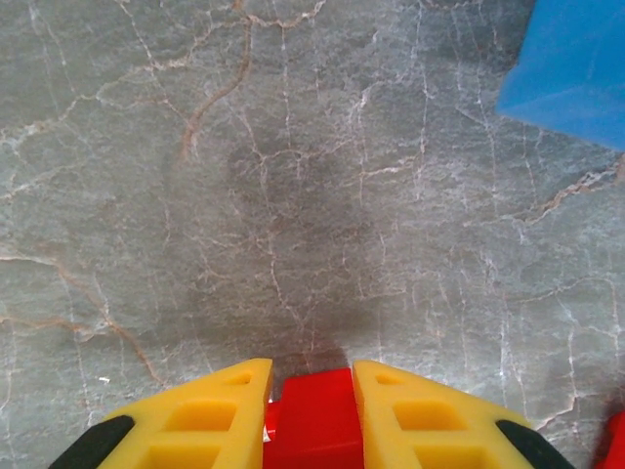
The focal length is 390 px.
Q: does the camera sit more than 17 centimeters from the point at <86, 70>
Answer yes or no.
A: No
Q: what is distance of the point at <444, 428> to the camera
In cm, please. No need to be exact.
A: The point at <444, 428> is at a depth of 7 centimeters.
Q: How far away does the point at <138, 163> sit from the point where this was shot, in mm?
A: Seen from the camera, the point at <138, 163> lies at a depth of 98 millimeters.
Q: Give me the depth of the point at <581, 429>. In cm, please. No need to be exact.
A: The estimated depth of the point at <581, 429> from the camera is 12 centimeters.
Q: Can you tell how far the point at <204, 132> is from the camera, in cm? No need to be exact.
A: In camera coordinates, the point at <204, 132> has a depth of 10 centimeters.
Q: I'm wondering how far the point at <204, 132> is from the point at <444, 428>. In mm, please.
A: The 3D distance between the point at <444, 428> and the point at <204, 132> comes to 86 millimeters.
